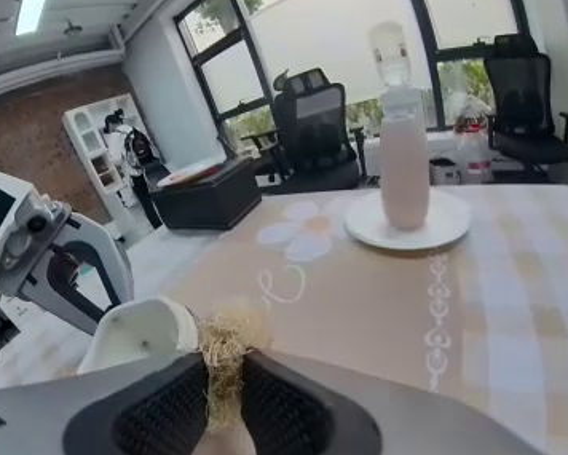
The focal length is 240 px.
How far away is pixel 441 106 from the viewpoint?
1.945 meters

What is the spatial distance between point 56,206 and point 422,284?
0.346 metres

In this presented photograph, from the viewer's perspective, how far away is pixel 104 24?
1926 mm

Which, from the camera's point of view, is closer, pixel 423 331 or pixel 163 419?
pixel 163 419

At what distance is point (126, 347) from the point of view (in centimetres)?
15.2

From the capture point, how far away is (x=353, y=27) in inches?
74.24

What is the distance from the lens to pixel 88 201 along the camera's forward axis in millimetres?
2392

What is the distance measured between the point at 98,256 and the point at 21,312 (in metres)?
2.842

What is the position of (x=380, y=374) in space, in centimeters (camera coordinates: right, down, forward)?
(7.2, 10.2, 15.5)

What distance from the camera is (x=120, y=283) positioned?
17.6 cm

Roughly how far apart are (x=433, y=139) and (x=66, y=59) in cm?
386.7

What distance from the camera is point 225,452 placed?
120 millimetres

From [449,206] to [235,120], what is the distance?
9.990ft

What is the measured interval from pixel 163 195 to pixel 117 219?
287.5cm

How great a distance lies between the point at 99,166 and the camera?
240.2 cm

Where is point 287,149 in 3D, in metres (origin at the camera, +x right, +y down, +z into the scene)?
(0.043, -0.622, 1.894)

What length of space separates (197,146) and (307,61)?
1.688 meters

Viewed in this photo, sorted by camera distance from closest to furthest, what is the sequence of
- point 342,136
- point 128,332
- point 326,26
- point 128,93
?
point 128,332 → point 342,136 → point 326,26 → point 128,93

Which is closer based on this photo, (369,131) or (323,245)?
(323,245)

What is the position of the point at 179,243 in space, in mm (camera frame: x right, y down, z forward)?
(-198, 31, 429)

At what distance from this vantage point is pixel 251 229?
40.6cm

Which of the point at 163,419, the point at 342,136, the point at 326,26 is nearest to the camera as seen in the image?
the point at 163,419

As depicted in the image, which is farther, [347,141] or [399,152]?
[347,141]
